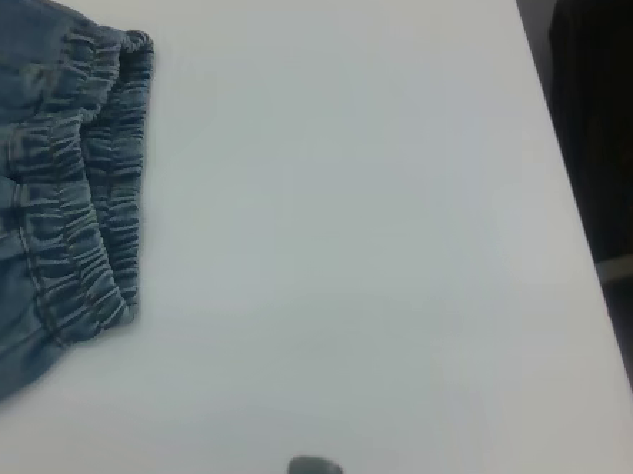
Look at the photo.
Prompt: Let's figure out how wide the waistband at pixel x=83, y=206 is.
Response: From the image, the width of the waistband at pixel x=83, y=206 is estimated at 2.7 in.

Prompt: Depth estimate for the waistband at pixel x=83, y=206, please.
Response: Along the camera's viewing axis, the waistband at pixel x=83, y=206 is 19.4 in out.

